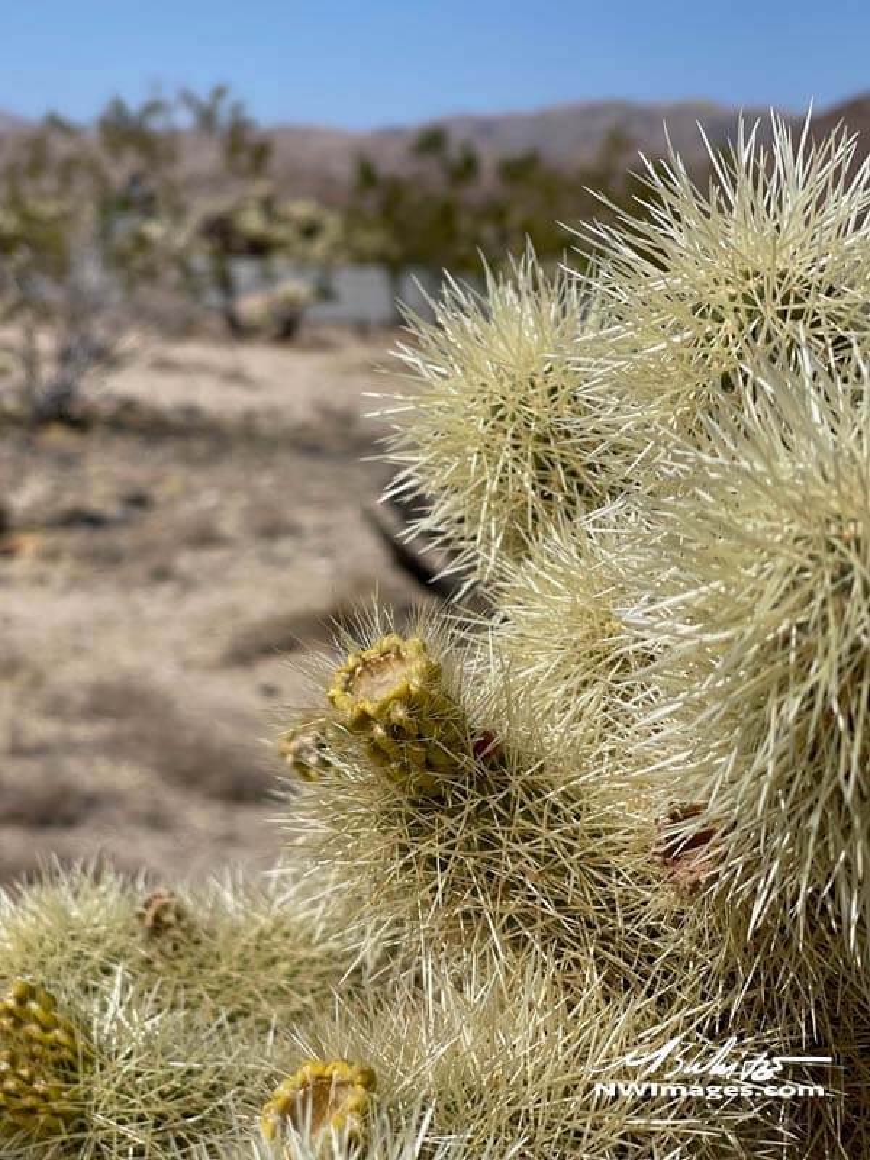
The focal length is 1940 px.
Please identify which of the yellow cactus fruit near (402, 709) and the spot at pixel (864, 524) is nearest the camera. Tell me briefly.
The spot at pixel (864, 524), it seems.

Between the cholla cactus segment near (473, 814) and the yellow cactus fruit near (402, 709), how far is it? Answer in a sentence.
It comes to 3.5 cm.

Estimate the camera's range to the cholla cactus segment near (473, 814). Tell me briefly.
Roughly 44.0 cm from the viewpoint.

